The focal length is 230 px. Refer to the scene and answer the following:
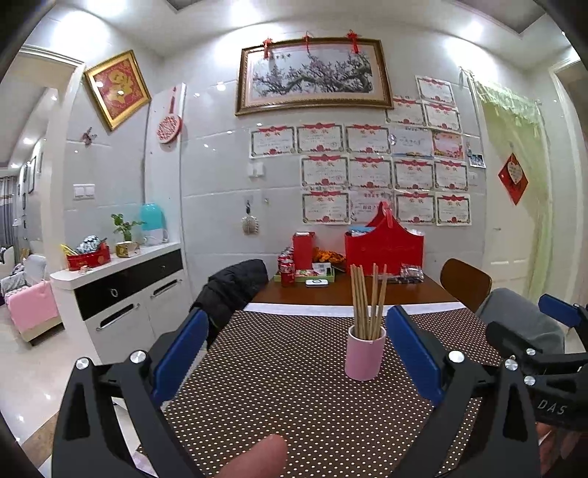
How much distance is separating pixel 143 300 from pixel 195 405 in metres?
0.936

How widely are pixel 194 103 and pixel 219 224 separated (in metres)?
0.894

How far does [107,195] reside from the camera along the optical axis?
1009 mm

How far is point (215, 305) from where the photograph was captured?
76.3cm

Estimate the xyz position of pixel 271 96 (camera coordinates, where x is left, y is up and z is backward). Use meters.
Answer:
(0.151, 0.911, -1.158)

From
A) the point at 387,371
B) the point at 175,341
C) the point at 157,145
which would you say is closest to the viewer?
the point at 175,341

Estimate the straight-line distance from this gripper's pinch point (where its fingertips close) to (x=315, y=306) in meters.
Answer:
0.681

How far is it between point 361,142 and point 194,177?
1.060 m

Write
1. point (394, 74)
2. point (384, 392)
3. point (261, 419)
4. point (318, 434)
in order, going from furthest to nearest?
point (394, 74) → point (384, 392) → point (261, 419) → point (318, 434)

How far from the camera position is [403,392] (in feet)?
1.147

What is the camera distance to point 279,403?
0.361m

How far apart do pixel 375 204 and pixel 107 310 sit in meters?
1.504

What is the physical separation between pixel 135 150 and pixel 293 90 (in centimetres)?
116.6

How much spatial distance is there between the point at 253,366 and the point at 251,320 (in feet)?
0.751

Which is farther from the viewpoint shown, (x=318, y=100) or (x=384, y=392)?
(x=318, y=100)

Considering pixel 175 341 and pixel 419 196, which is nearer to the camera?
pixel 175 341

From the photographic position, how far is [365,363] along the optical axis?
0.400 metres

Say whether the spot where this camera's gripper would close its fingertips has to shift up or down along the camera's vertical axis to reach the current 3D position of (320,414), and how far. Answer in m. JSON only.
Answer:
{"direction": "down", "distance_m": 0.274}

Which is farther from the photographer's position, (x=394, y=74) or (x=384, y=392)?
(x=394, y=74)

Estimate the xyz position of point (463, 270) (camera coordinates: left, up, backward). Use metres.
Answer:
(-0.845, -0.123, -0.906)

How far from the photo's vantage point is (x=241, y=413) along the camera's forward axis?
330 mm

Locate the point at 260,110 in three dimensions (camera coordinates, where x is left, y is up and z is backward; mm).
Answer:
(213, 812, -1177)

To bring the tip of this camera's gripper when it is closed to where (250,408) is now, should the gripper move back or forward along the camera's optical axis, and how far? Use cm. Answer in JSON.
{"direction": "forward", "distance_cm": 21.3}

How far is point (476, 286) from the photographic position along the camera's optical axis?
76.5 centimetres

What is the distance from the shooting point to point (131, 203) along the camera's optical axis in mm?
1241

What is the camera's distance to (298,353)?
1.727 ft

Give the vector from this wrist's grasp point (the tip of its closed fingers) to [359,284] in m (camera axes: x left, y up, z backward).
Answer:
(-0.143, -0.050, -0.357)
